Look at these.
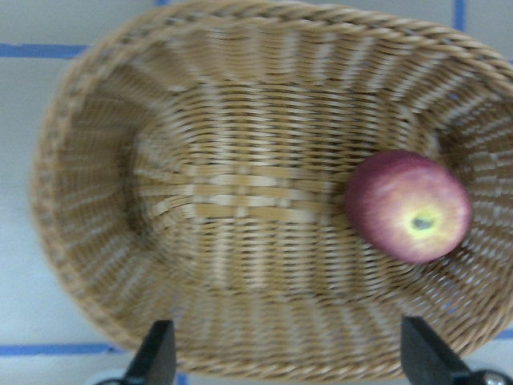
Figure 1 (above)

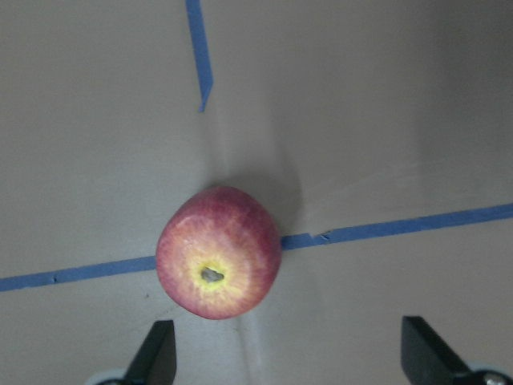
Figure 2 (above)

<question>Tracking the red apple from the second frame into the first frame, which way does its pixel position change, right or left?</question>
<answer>right</answer>
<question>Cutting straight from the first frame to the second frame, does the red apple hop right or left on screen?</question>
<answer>left</answer>
